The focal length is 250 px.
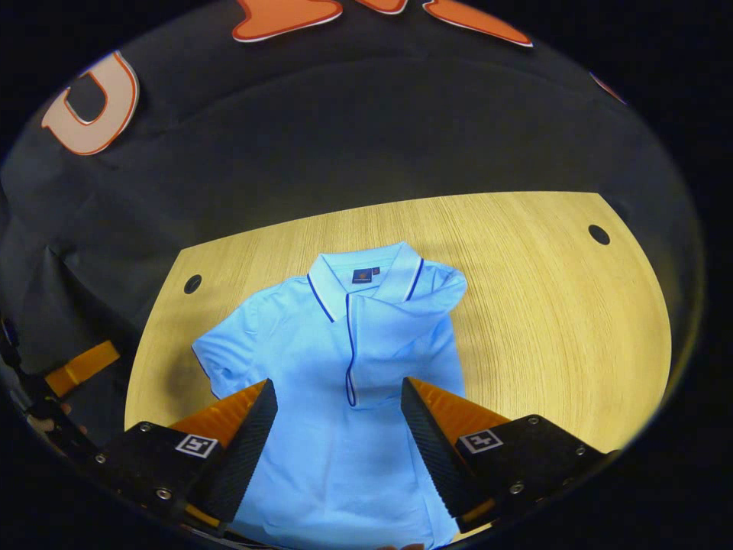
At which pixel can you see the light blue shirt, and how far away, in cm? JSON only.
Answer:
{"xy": [338, 344], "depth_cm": 29.6}

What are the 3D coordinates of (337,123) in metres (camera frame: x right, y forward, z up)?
(-0.032, 0.279, 0.241)

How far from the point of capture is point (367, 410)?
234 millimetres

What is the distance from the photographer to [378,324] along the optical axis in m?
0.291

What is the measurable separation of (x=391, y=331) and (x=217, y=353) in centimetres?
26.6

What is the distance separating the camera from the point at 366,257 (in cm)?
37.4

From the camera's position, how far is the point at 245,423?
0.271ft

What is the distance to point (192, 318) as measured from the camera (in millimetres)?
368

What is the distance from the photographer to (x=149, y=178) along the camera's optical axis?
0.920 feet

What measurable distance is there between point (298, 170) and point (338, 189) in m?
0.084

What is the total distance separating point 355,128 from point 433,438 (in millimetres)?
382

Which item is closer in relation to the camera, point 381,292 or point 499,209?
point 381,292

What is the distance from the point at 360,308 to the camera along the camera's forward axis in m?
0.304

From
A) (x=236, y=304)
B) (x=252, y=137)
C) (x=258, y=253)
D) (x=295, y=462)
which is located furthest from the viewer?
(x=258, y=253)

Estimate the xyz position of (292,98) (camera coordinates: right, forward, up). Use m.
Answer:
(-0.084, 0.227, 0.261)

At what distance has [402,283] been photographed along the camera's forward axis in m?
0.333

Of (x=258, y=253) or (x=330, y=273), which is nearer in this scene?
(x=330, y=273)

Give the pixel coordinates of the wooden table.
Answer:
(551,306)

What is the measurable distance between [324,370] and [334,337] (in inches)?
1.98
